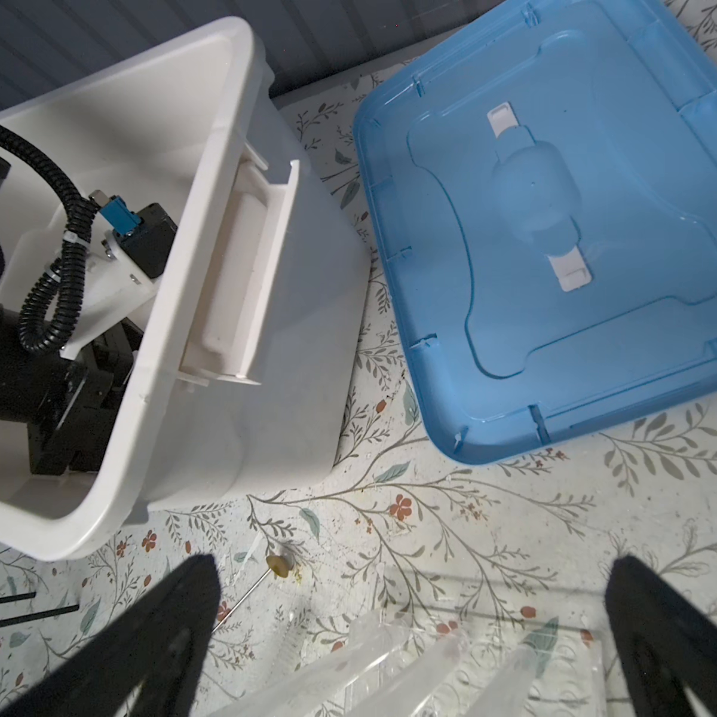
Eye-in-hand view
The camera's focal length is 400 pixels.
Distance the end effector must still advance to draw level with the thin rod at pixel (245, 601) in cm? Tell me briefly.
12.8cm ahead.
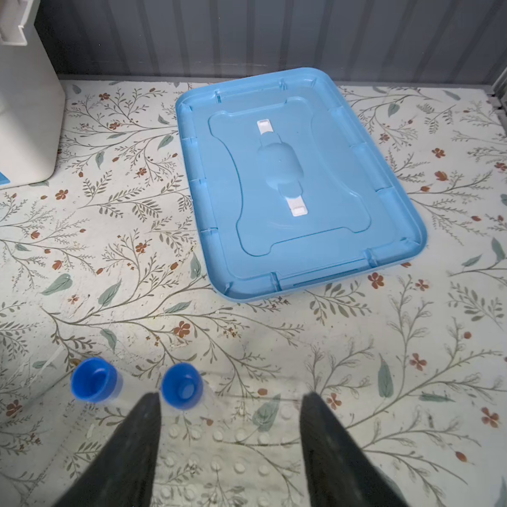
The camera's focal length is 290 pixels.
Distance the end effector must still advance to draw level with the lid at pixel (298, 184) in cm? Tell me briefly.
29.0cm ahead.
